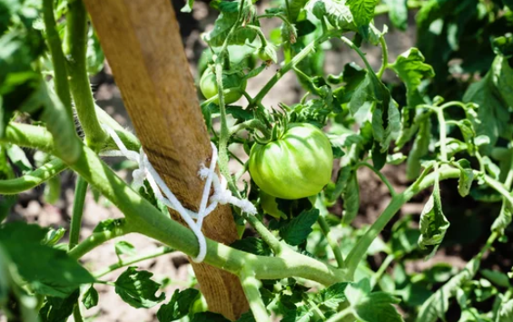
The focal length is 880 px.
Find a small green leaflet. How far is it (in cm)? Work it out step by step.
Pixel: (432, 222)
Edge pixels: (429, 258), (437, 170)
Size in the image = √((437 - 429)² + (258 - 170)²) = 88 px
Physical size ≈ 6.9 cm
Depth = focal length × physical size / size in the image = 880 × 6.9 / 88 = 69.0 cm
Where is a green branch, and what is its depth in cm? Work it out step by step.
Pixel: (390, 214)
Edge pixels: (346, 261), (448, 167)
Size in the image = √((448 - 346)² + (261 - 167)²) = 139 px
Physical size ≈ 11.3 cm
Depth = focal length × physical size / size in the image = 880 × 11.3 / 139 = 71.5 cm
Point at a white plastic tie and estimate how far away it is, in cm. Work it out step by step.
Pixel: (169, 195)
Edge pixels: (102, 126), (254, 213)
Size in the image = √((254 - 102)² + (213 - 126)²) = 175 px
Physical size ≈ 12.0 cm
Depth = focal length × physical size / size in the image = 880 × 12.0 / 175 = 60.3 cm
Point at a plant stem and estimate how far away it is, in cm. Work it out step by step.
Pixel: (182, 235)
Edge pixels: (0, 141), (345, 278)
Size in the image = √((345 - 0)² + (278 - 141)²) = 371 px
Physical size ≈ 24.3 cm
Depth = focal length × physical size / size in the image = 880 × 24.3 / 371 = 57.6 cm
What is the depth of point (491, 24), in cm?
93.6
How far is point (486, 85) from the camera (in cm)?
85.6
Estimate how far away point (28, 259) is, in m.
0.450
